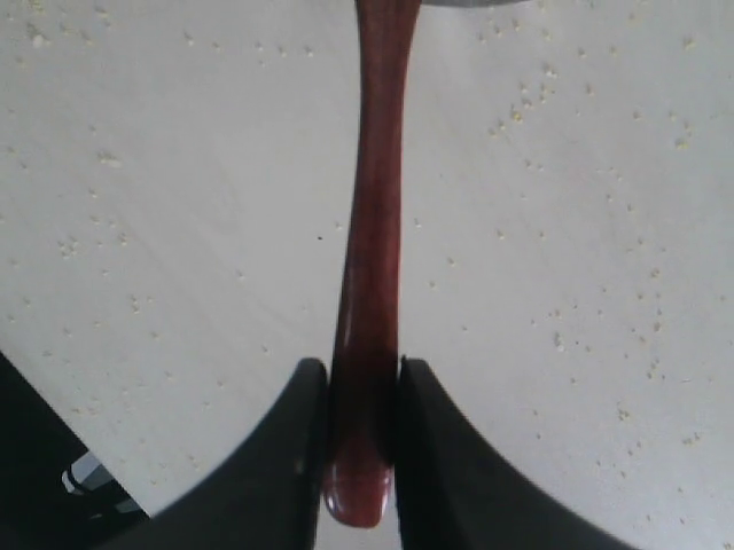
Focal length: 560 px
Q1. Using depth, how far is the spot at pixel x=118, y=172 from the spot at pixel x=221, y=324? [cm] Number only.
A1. 7.4

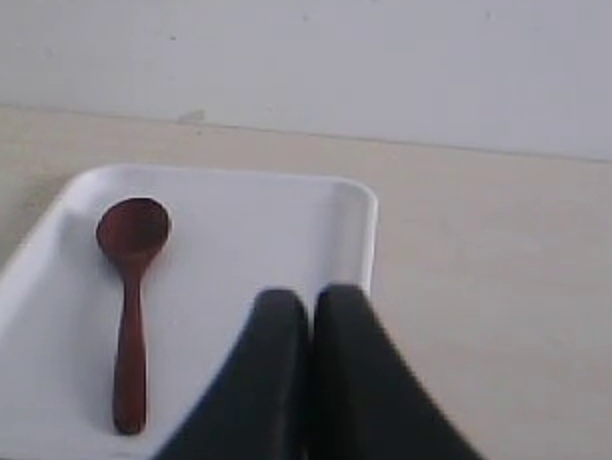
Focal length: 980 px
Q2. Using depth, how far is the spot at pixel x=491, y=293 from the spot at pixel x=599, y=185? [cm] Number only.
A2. 15.7

